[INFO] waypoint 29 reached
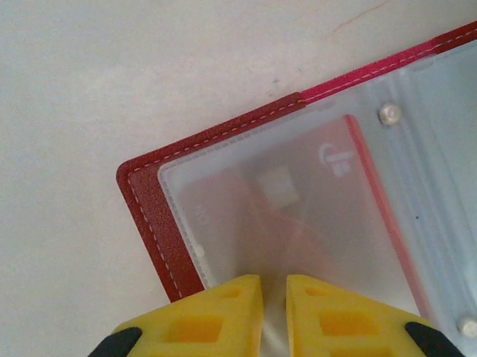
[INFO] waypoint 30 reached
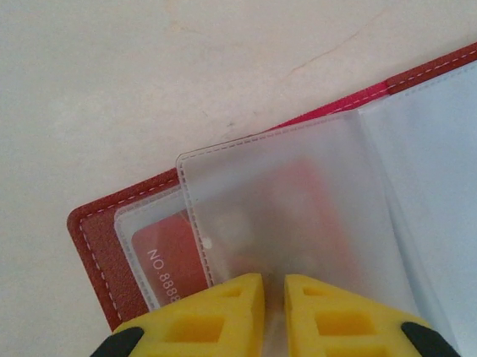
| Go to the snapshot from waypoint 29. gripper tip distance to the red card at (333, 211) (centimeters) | 3.0 |
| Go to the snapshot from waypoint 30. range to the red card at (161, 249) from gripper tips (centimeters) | 3.5 |
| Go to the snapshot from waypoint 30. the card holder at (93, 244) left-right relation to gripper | left |
